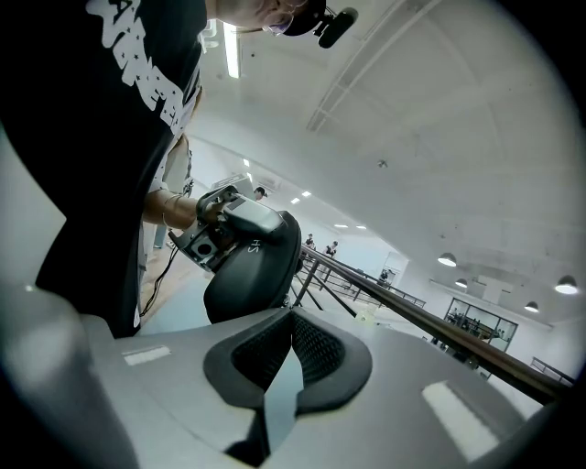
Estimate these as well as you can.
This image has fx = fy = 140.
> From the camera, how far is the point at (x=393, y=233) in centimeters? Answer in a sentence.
The camera is 376 cm from the point at (x=393, y=233).
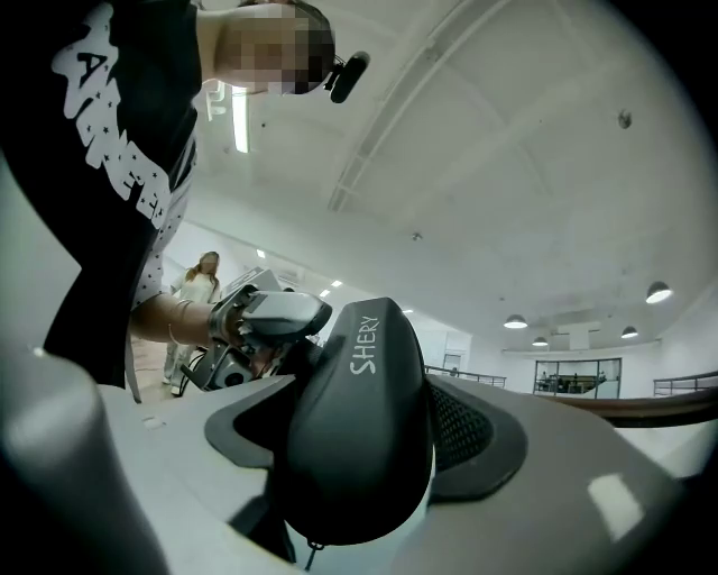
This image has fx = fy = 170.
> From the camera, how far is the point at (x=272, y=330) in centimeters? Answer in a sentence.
The camera is 11 cm from the point at (x=272, y=330).
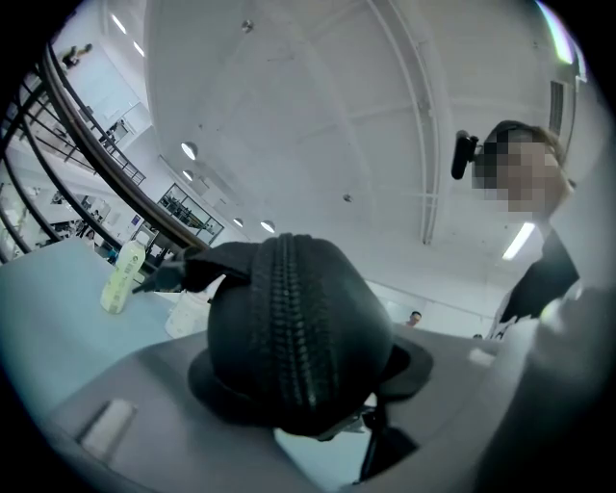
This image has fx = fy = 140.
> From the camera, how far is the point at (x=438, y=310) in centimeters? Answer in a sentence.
The camera is 228 cm from the point at (x=438, y=310).
